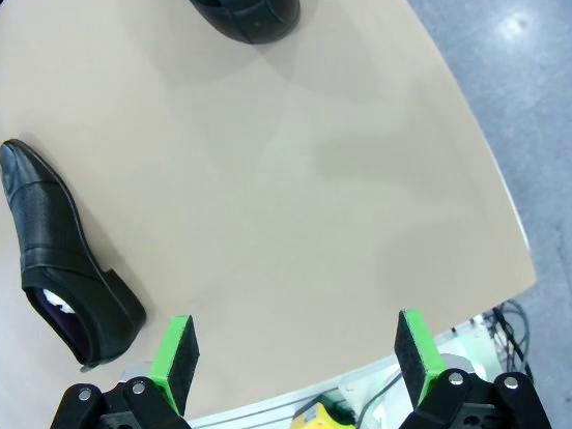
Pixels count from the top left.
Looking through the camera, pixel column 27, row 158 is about 34.1 cm away.
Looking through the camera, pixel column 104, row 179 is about 36.1 cm away.
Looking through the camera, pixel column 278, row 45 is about 29.3 cm away.
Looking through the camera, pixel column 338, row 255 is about 34.1 cm away.
